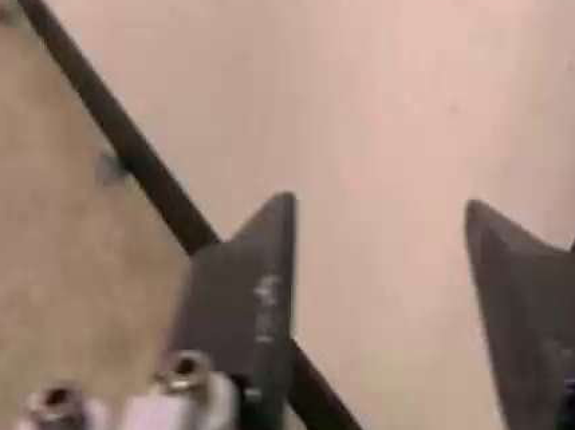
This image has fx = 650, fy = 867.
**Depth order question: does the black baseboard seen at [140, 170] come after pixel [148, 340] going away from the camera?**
yes

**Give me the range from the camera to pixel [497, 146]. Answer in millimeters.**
499

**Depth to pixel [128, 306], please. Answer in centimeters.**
80.7

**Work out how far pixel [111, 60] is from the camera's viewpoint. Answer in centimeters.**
102.3

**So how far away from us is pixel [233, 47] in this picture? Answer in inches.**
30.0

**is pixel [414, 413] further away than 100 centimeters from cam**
no

